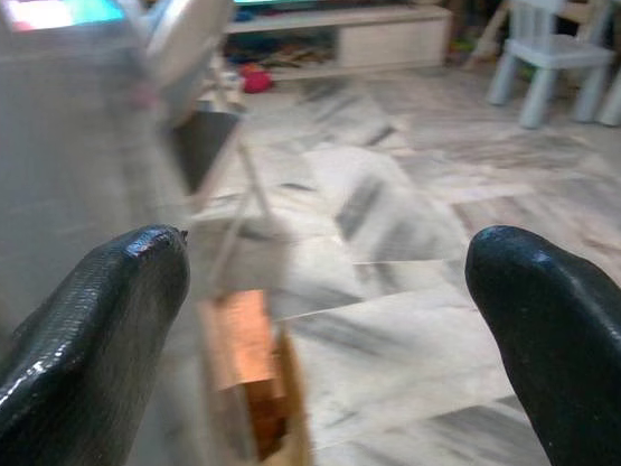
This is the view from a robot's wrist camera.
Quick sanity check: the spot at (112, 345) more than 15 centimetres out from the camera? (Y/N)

N

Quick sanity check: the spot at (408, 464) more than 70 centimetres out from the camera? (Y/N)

Y

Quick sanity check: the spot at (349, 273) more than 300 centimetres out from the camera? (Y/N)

N

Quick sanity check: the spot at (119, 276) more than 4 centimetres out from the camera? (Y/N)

Y

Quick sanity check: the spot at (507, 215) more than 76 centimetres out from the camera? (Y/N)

Y

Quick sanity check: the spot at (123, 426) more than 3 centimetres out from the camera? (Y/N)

Y

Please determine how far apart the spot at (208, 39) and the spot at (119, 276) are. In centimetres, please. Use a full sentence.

Measured in 3D, the distance from the spot at (208, 39) to the spot at (119, 276) is 90.6 centimetres.

